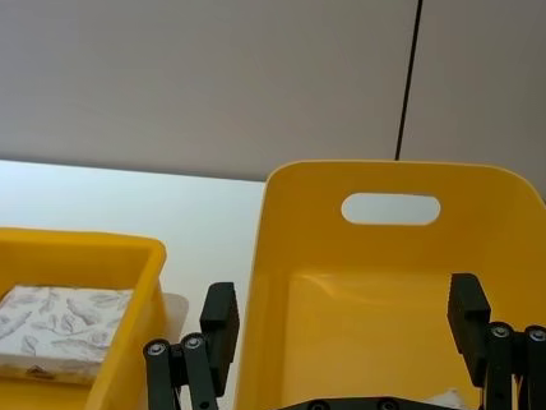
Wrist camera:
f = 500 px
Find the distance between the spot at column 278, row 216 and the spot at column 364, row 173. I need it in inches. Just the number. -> 3.0
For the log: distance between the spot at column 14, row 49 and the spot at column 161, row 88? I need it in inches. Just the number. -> 5.7
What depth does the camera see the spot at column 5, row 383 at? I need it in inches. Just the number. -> 14.6
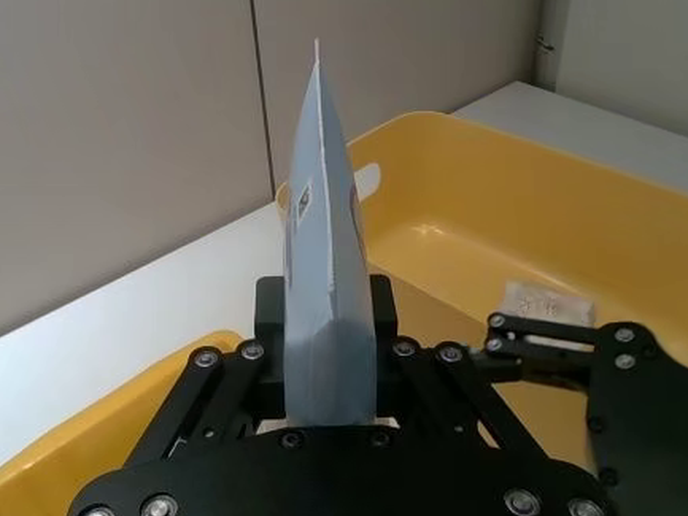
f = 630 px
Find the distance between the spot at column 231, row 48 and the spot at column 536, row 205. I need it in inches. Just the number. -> 11.7
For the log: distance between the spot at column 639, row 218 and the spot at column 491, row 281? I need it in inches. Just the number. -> 5.3
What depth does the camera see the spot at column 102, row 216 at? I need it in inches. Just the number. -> 20.9
